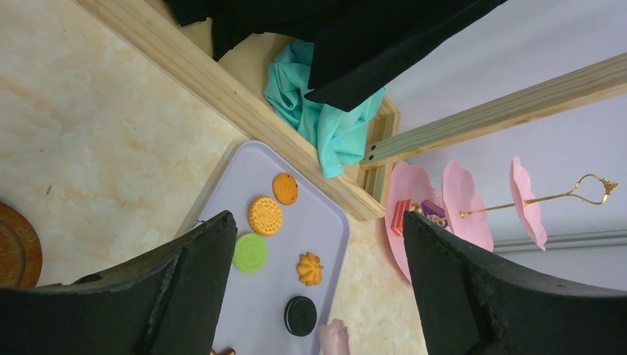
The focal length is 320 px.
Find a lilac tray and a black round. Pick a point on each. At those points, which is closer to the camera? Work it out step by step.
Lilac tray: at (251, 332), depth ≈ 35.3 cm
Black round: at (301, 314), depth ≈ 39.3 cm
Comparison: 35.3 < 39.3
Closer: lilac tray
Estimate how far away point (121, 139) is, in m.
0.308
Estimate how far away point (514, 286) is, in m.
0.068
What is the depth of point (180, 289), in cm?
8.8
